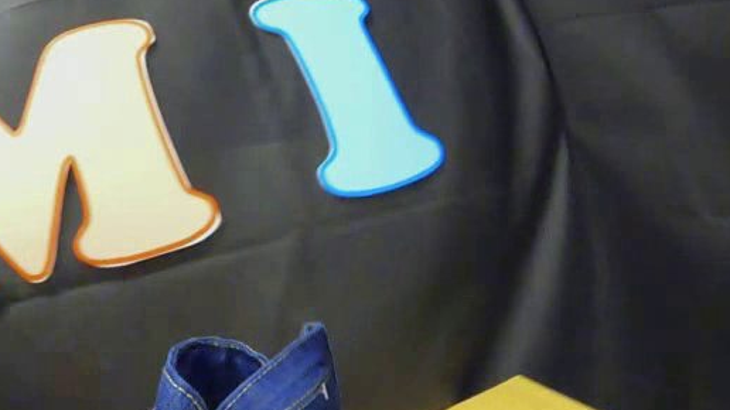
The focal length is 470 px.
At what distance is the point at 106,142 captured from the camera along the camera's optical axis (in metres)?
0.392

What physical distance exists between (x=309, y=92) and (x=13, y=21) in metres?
0.359

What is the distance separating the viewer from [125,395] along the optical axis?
0.379 meters

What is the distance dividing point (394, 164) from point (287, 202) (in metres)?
0.146

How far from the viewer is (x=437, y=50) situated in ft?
2.066

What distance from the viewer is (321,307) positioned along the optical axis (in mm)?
486

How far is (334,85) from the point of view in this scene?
0.527 metres

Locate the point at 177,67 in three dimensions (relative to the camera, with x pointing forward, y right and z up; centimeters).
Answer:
(44.4, -19.0, 17.7)

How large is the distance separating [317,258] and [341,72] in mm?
253

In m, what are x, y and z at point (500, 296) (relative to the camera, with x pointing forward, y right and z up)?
(0.655, 0.214, -0.141)

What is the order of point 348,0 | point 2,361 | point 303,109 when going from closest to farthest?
point 2,361, point 303,109, point 348,0

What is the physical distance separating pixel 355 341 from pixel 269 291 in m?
0.130

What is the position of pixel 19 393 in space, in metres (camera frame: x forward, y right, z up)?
(0.319, -0.337, -0.222)

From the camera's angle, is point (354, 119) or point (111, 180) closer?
point (111, 180)

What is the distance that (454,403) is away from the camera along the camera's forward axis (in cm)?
62.3

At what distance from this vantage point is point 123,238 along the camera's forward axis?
387 millimetres

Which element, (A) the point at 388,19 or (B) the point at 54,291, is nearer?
(B) the point at 54,291

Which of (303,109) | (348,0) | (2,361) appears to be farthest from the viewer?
(348,0)

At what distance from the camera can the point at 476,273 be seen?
2.012 feet

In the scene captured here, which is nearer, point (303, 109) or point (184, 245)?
point (184, 245)

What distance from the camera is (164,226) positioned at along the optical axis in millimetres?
409

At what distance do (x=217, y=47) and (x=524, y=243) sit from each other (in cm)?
54.0

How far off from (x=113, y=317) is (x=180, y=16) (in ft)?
1.299
